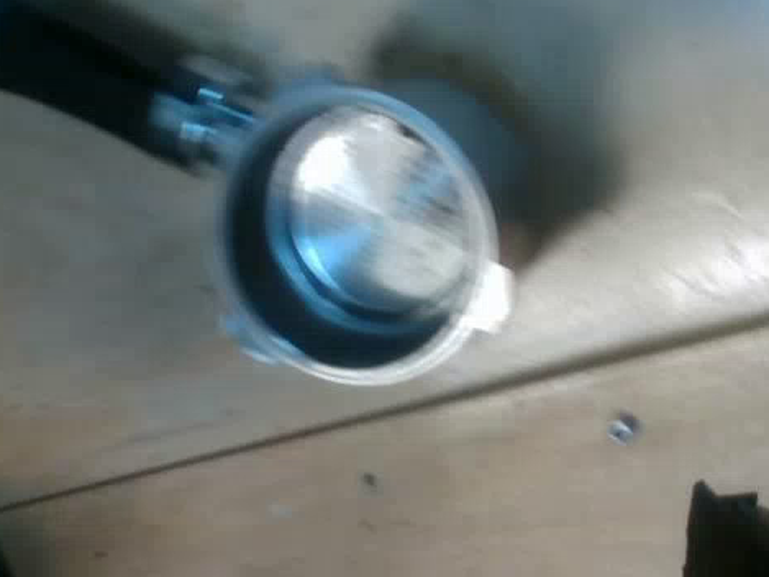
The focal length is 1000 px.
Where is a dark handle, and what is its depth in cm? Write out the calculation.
Position in the image: (0, 43)
Opposite edges: (48, 104), (80, 32)
Size in the image = √((80 − 48)² + (104 − 32)²) = 79 px
Actual size ≈ 1.9 cm
Depth = focal length × actual size ÷ size in the image = 1000 × 1.9 ÷ 79 = 24.1 cm
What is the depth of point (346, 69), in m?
0.22
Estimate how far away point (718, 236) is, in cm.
19.1
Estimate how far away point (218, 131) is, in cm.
22.1
